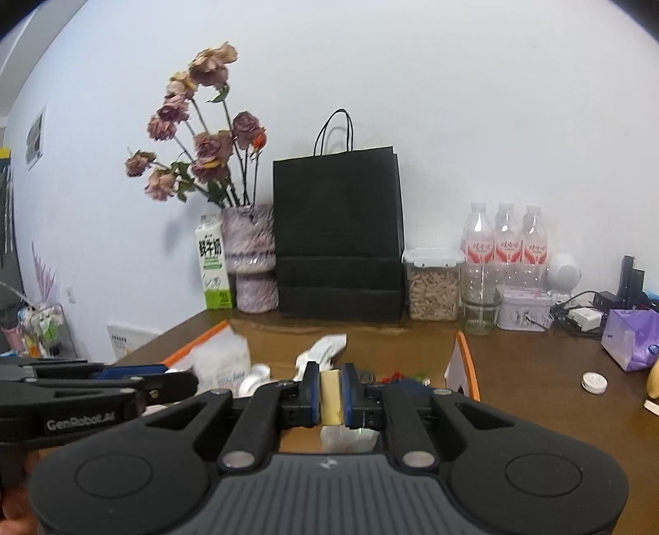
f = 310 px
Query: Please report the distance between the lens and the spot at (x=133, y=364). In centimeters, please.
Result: 46.1 cm
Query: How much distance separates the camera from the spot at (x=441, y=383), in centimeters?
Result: 35.8 cm
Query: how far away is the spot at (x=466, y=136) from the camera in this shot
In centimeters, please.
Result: 52.7 cm
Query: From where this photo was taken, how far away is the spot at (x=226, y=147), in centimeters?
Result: 50.7 cm
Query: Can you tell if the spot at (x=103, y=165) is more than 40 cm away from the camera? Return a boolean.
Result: True
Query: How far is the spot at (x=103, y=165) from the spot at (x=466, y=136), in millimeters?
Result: 1219 mm
